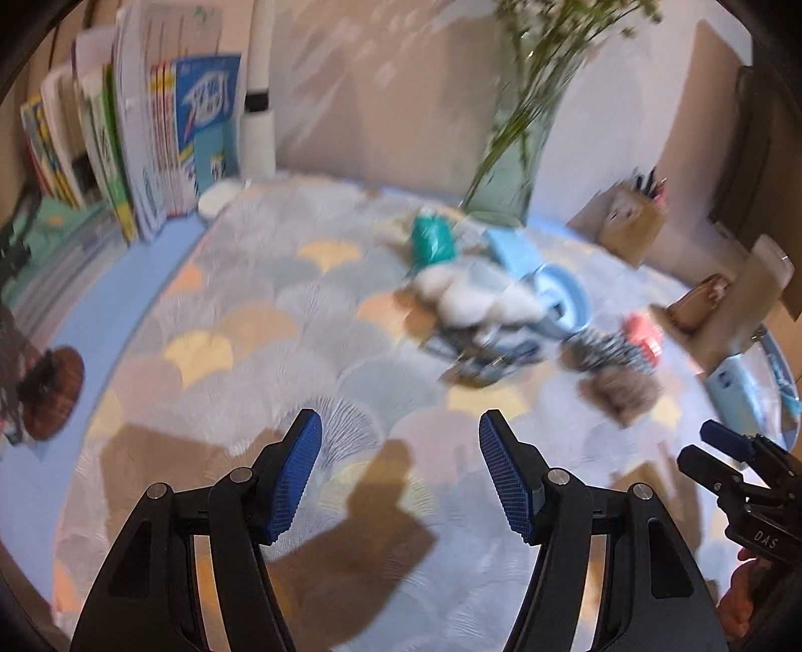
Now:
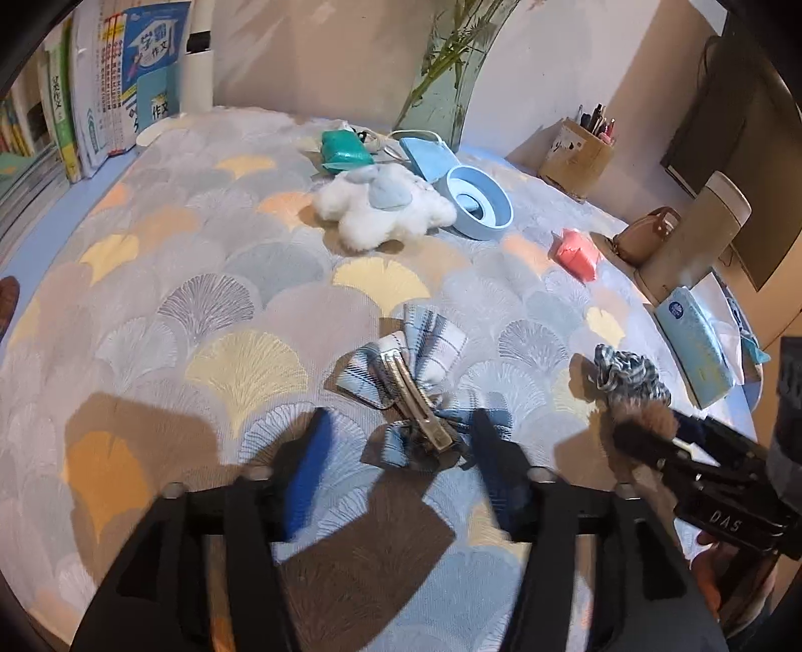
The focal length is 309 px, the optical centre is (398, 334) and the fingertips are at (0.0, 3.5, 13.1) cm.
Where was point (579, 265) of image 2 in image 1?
[644, 354]
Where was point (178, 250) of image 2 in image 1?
[281, 362]
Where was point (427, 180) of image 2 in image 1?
[514, 277]
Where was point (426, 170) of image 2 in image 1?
[512, 266]
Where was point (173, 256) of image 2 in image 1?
[277, 370]
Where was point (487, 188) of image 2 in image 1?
[569, 287]
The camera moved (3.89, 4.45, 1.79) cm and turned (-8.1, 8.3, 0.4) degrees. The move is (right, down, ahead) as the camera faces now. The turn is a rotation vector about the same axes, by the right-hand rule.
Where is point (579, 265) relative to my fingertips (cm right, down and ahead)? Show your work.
In image 1: (644, 354)
Lens distortion: too large to triangulate
Estimated depth ≈ 23.7 cm
Right of the camera ≈ 16.2 cm
Down from the camera ≈ -6.2 cm
From the fingertips = (right, down, depth) − fingertips = (16.2, -6.2, 23.7) − (0.0, 3.5, 13.1) = (16.2, -9.7, 10.6) cm
Would the fingertips close on that exact spot? no
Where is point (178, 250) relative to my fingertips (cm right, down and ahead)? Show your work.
In image 1: (281, 362)
Lens distortion: too large to triangulate
Estimated depth ≈ 14.8 cm
Right of the camera ≈ -13.4 cm
Down from the camera ≈ -5.1 cm
From the fingertips = (right, down, depth) − fingertips = (-13.4, -5.1, 14.8) − (0.0, 3.5, 13.1) = (-13.4, -8.6, 1.7) cm
Would the fingertips close on that exact spot? no
